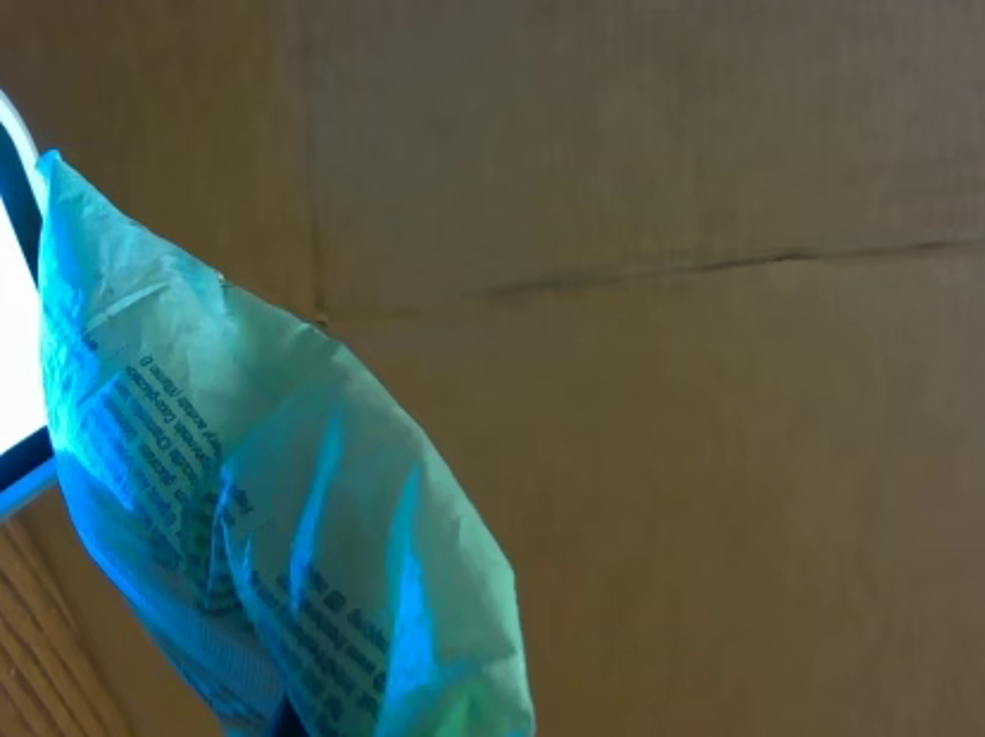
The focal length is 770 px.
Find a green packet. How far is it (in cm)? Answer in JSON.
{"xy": [277, 521], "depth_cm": 7.7}
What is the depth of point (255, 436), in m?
0.081
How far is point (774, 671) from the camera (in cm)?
26.5
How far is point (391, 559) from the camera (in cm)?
7.4
